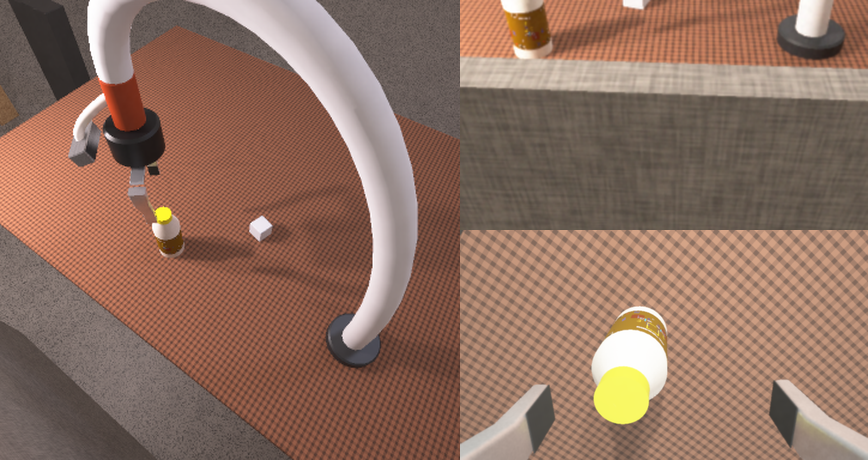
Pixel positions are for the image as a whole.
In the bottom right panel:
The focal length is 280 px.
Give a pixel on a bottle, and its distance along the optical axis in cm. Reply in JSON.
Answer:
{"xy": [630, 366], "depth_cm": 16.3}

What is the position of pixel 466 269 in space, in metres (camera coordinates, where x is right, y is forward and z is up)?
(-0.173, 0.245, 0.066)

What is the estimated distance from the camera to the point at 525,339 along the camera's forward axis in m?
0.267

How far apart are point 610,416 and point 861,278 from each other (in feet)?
0.793

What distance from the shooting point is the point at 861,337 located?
264 mm

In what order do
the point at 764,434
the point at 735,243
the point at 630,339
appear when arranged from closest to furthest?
the point at 630,339 < the point at 735,243 < the point at 764,434

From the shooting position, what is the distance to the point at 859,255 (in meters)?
0.238

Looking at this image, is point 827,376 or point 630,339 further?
point 827,376

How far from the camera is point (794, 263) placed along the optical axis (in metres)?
0.240

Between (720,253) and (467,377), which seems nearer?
(720,253)

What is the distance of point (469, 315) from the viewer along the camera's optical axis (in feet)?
0.850

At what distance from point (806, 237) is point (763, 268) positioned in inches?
1.63

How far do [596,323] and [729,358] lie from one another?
131 millimetres

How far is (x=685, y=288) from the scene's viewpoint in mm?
249

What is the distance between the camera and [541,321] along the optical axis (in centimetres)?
26.1

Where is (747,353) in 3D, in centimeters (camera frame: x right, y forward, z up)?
(8.0, 27.0, -0.8)

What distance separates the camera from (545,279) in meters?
0.247

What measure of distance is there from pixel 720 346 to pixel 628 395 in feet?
0.459
